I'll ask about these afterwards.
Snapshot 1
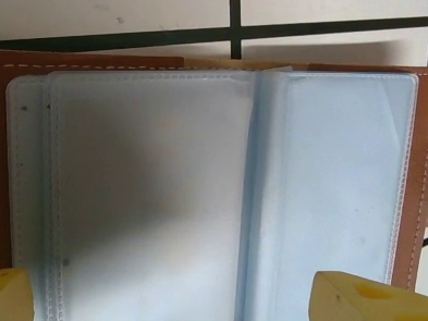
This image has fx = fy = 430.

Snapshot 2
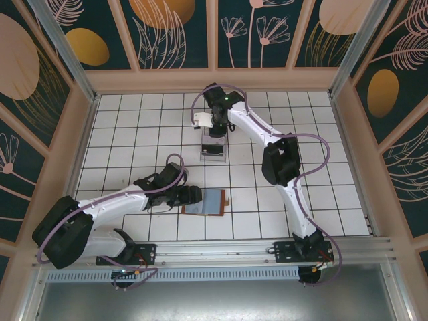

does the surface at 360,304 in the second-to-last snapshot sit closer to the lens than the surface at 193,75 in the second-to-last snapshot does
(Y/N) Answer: Y.
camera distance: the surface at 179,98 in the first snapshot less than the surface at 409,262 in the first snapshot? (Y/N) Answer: Y.
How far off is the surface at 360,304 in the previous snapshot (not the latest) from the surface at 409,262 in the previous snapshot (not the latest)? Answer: 10.6 centimeters.
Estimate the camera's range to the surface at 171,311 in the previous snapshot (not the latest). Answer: 12.1 centimeters.
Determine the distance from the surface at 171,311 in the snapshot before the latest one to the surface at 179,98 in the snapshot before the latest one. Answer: 5.9 centimeters.
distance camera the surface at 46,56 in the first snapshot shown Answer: 9.2 centimeters.
